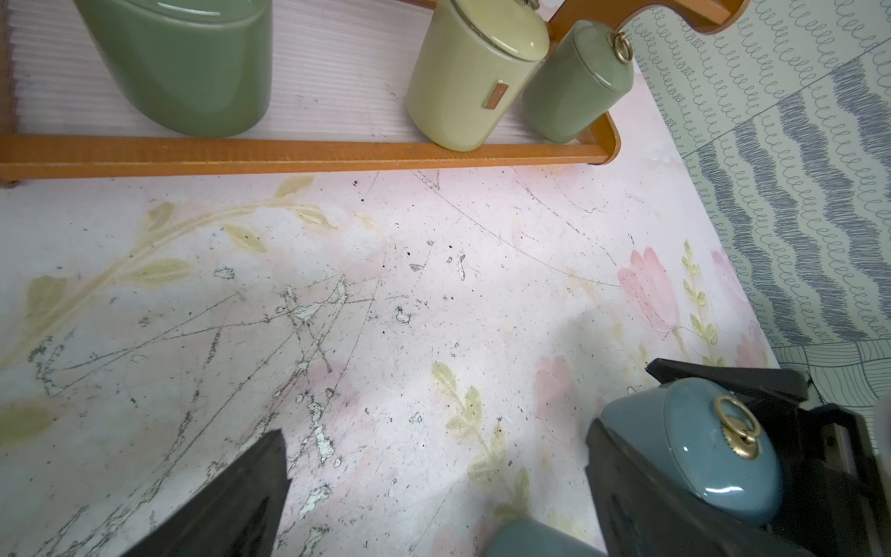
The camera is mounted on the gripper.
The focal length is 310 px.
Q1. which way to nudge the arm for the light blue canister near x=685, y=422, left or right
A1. right

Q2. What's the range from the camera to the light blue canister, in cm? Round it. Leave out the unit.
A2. 19

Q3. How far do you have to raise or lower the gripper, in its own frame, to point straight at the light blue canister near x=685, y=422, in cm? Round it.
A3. down 7

